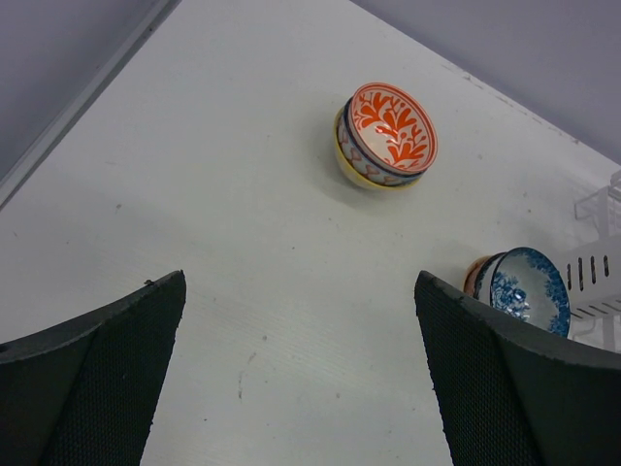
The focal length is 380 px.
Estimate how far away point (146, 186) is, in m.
0.385
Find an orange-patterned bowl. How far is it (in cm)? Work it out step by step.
Location: (393, 130)
Edge pixels: (356, 92), (429, 165)
Size in pixels = √((429 - 356)² + (165 - 92)²) = 103 px
Real size ≈ 11.4 cm
Distance = focal length × real size / size in pixels = 380 × 11.4 / 103 = 42.1 cm
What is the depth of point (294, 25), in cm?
53.5
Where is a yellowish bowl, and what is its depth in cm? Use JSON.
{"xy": [352, 175], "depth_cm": 42.0}
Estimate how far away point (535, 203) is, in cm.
57.1
